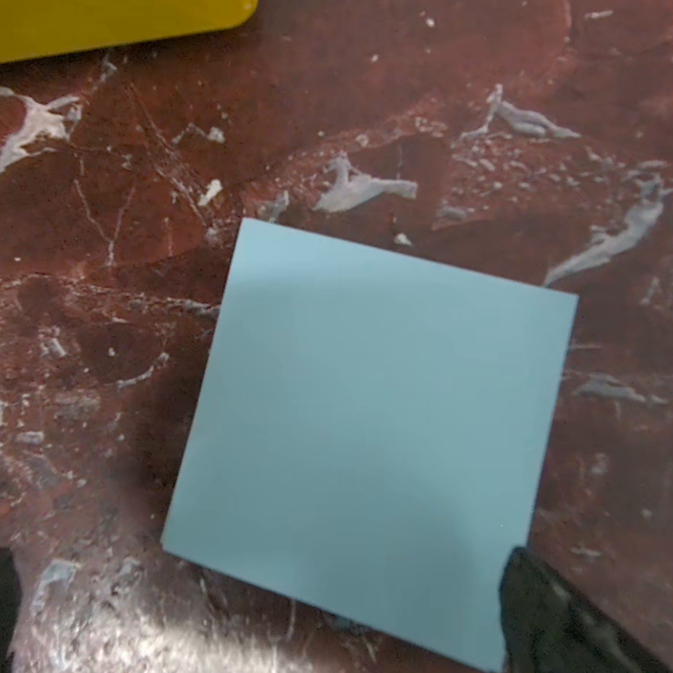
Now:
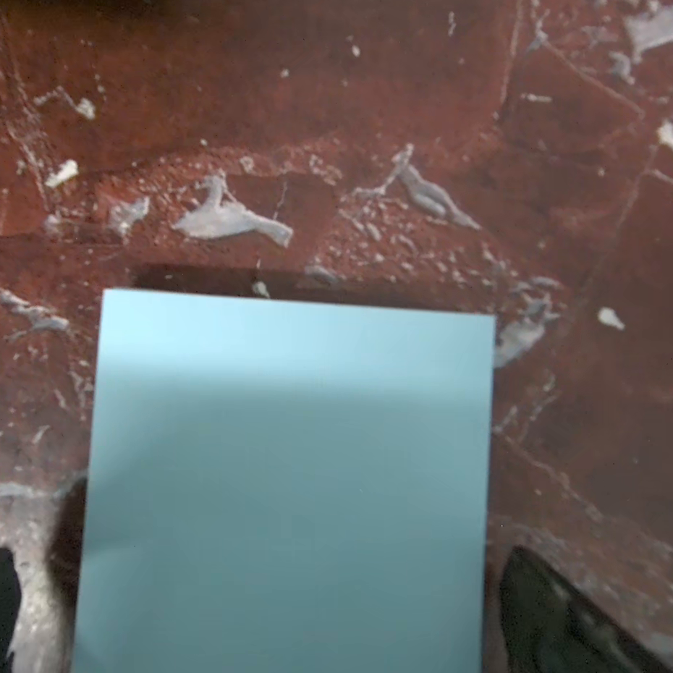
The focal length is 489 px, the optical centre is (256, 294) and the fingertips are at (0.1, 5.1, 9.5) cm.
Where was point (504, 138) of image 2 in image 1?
[579, 55]
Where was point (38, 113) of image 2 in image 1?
[178, 150]
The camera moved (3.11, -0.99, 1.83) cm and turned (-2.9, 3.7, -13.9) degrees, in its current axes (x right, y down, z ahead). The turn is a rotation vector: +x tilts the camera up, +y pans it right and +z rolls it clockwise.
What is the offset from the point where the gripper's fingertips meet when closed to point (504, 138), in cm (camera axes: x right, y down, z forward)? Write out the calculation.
In image 1: (579, 55)
Lens distortion: small
Corrected for the turn = (579, 55) rotated by (2.9, -3.7, 13.9) degrees = (591, 115)
Shift in x = 591 - 504 = 87 px
Pixels from centre = 591 - 256 = 335 px
Depth = (focal length * move right - pixels from centre * move ahead) / shift = (489 * 3.11 - 335 * 1.83) / 87 = (1520.79 - 613.05) / 87 = 907.74 / 87 = 10.4 cm
Right of the camera ~ 5.3 cm
Down from the camera ~ -3.1 cm
Offset = (right, down, depth) - fingertips = (5.3, -3.1, 10.4) - (0.1, 5.1, 9.5) = (5.2, -8.2, 0.9) cm
Between the fingers? no
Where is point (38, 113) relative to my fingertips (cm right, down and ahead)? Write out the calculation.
In image 1: (178, 150)
Lens distortion: small
Corrected for the turn = (178, 150) rotated by (2.9, -3.7, 13.9) degrees = (185, 102)
Shift in x = 185 - 38 = 147 px
Pixels from centre = 185 - 256 = -71 px
Depth = (focal length * move right - pixels from centre * move ahead) / shift = (489 * 3.11 - (-71) * 1.83) / 147 = (1520.79 - (-129.93)) / 147 = 1650.72 / 147 = 11.2 cm
Right of the camera ~ -5.0 cm
Down from the camera ~ -3.9 cm
Offset = (right, down, depth) - fingertips = (-5.0, -3.9, 11.2) - (0.1, 5.1, 9.5) = (-5.1, -9.0, 1.7) cm
Between the fingers? no
